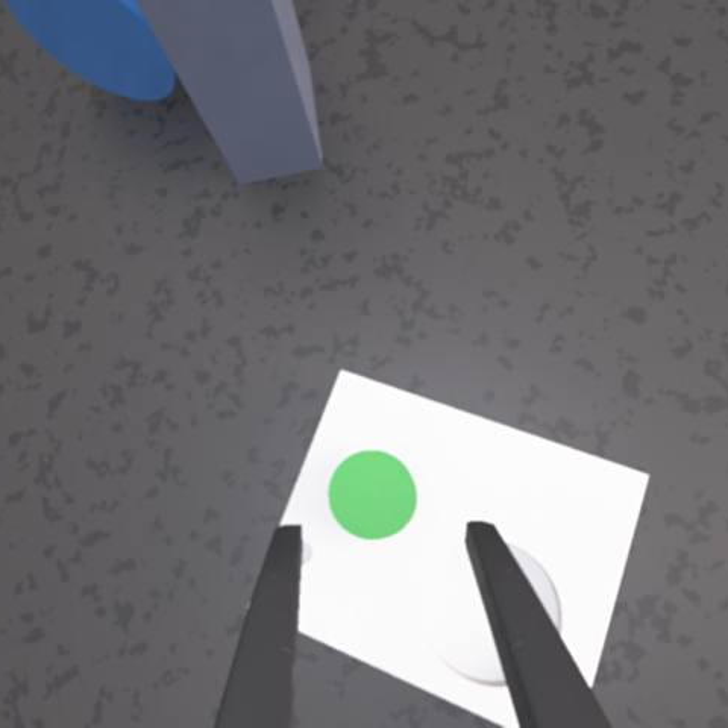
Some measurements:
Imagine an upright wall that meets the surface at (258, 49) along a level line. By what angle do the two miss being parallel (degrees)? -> 0
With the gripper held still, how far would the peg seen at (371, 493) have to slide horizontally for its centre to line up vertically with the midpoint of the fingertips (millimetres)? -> 10
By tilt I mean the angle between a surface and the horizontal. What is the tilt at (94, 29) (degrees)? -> 90
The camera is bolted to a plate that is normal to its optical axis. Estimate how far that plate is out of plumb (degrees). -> 74
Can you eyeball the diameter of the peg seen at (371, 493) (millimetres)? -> 21
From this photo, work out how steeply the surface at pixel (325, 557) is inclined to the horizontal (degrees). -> 0
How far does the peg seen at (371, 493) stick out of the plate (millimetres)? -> 14
